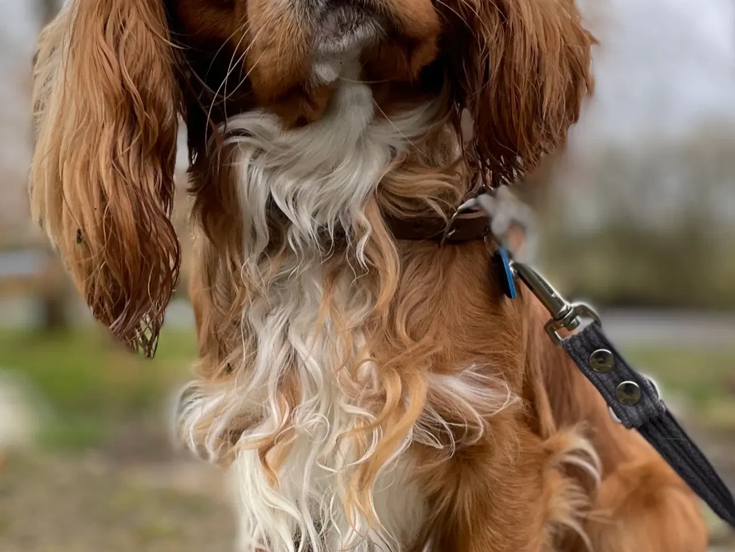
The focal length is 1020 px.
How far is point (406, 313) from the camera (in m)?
0.435
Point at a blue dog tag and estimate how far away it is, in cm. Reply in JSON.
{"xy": [506, 272], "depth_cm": 44.2}
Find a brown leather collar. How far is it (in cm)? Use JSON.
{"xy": [438, 227], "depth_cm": 44.3}
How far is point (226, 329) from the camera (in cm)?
45.8
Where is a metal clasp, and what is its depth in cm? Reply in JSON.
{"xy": [553, 302], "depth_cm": 46.3}
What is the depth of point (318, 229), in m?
0.449
